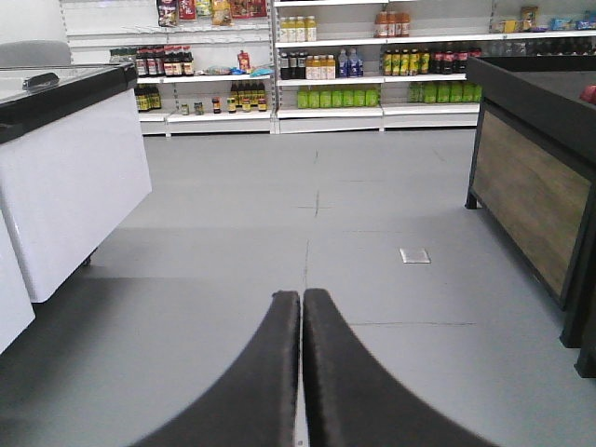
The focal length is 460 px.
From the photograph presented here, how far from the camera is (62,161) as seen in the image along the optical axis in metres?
1.312

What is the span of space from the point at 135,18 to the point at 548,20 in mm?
3500

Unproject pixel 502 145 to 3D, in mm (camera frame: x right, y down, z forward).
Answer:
(865, -264, 1946)

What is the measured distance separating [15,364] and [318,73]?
3.050m

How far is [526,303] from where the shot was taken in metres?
1.684

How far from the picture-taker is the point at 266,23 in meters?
3.992

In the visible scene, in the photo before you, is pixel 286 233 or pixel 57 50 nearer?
pixel 286 233

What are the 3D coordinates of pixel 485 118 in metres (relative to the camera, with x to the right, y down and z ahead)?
(0.875, -0.416, 2.142)

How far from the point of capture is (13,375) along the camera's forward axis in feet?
4.741

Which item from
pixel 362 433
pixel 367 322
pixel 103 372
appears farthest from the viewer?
pixel 367 322

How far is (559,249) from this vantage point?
1.503 metres

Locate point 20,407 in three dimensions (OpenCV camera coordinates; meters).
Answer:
(-0.796, 0.574, 1.328)

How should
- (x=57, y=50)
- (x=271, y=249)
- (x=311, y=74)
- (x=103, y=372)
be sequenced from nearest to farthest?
(x=103, y=372), (x=271, y=249), (x=57, y=50), (x=311, y=74)

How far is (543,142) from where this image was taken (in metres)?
1.559

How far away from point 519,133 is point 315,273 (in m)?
0.970

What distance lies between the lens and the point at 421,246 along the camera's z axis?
6.839 feet

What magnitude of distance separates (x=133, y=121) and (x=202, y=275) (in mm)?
676

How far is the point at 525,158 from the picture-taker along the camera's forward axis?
5.685 ft

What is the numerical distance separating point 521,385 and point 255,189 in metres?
1.823

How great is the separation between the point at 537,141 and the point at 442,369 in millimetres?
843

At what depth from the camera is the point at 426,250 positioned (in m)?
2.048

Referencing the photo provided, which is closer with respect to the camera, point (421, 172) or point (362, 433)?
point (362, 433)

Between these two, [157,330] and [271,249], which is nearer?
[157,330]
